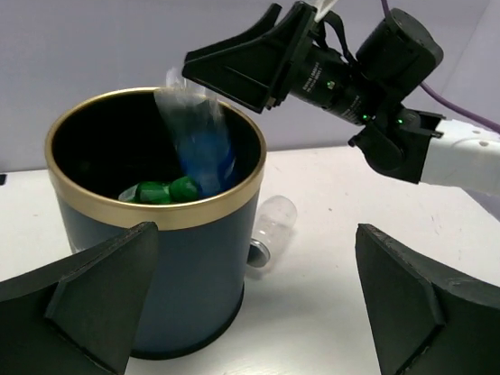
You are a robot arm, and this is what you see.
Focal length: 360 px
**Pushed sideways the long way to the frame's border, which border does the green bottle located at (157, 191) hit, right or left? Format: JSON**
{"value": "right"}

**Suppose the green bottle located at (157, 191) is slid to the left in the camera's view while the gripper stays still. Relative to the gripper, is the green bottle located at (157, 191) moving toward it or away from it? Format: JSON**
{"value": "away from it"}

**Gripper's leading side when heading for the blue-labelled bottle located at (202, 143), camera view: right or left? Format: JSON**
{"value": "left"}

